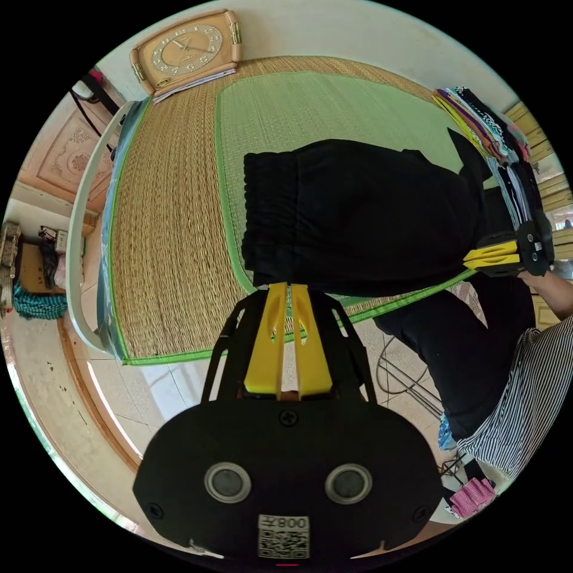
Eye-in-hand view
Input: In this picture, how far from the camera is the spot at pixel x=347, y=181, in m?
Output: 0.23
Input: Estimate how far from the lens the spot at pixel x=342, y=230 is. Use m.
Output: 0.23
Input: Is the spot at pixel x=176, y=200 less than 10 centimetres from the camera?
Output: nope
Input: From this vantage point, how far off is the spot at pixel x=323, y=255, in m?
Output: 0.23
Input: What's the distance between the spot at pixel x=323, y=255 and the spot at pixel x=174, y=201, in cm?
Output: 30
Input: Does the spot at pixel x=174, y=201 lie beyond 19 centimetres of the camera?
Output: yep
